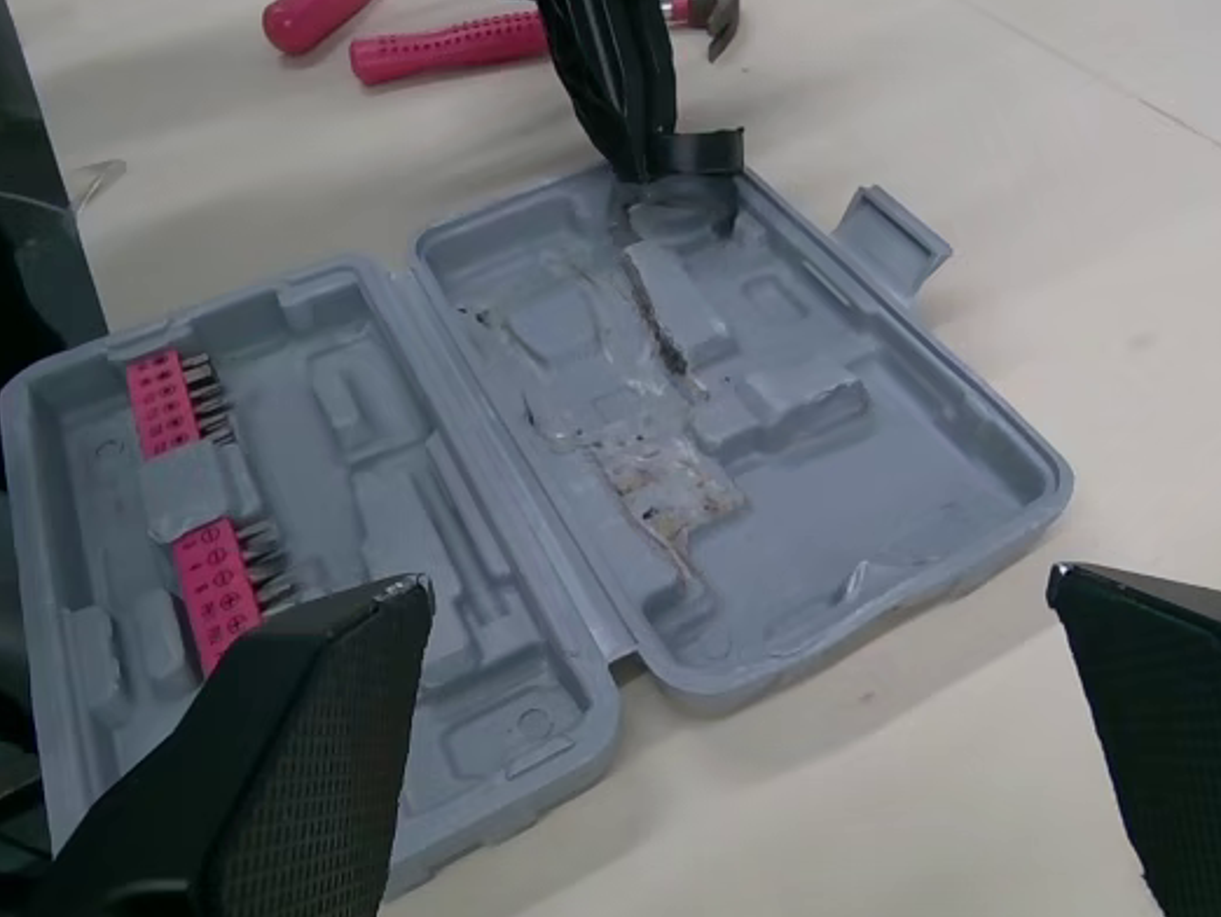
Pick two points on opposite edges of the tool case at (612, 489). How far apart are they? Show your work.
Real size: about 25.2 cm
Edge pixels: (33, 690), (964, 368)
Size in pixels = sqrt((964 - 33)^2 + (690 - 368)^2) = 985 px
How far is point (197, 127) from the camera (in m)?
0.405
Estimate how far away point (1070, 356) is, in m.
0.284
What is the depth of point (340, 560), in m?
0.246
